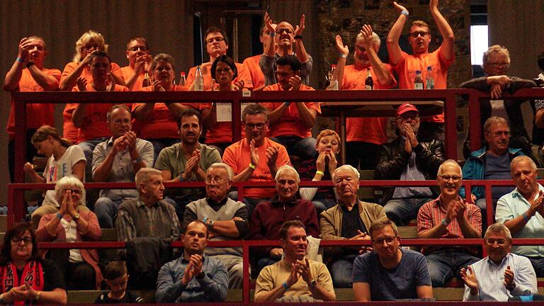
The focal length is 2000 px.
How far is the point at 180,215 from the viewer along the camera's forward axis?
14133 millimetres

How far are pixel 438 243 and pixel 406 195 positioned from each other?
171 centimetres

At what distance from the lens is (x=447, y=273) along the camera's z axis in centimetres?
1334

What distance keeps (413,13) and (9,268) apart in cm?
1168

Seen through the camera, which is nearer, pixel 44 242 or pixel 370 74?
pixel 44 242

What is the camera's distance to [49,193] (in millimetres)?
14109

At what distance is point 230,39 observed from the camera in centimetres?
2302

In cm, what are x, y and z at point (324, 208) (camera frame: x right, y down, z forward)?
(37, 40, 1430)

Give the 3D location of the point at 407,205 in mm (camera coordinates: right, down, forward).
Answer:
(992, 381, 14648)

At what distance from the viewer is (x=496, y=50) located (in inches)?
612

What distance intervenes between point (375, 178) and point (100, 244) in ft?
10.3

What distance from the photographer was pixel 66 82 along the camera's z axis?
15.4m

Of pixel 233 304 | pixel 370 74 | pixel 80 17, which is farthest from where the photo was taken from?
pixel 80 17

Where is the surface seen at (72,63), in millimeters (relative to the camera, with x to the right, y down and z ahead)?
(-1608, -723, 16156)

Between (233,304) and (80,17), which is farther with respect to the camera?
(80,17)

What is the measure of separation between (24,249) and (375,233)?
85.3 inches

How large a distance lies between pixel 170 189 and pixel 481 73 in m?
9.99

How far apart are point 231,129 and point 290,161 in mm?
1015

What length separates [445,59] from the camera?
16.4m

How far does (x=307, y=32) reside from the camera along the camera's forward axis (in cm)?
2320

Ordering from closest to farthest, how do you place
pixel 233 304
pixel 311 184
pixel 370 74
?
pixel 233 304 < pixel 311 184 < pixel 370 74

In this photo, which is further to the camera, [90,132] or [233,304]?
[90,132]

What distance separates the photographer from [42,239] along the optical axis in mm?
13320
